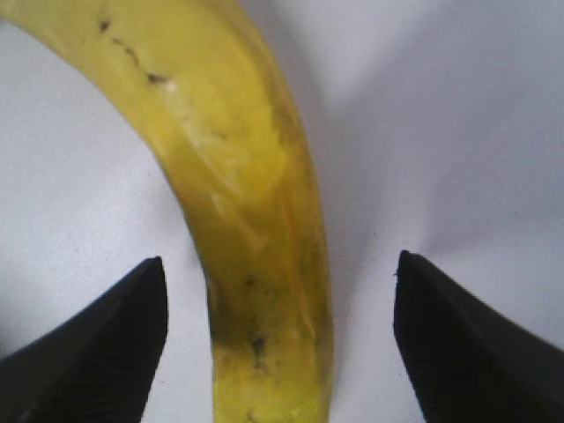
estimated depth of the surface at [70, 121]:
12.8 cm
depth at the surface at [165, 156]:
9.5 cm
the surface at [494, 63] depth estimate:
12.1 cm
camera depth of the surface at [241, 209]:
9.4 cm
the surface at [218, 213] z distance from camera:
9.5 cm
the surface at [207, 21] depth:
8.7 cm
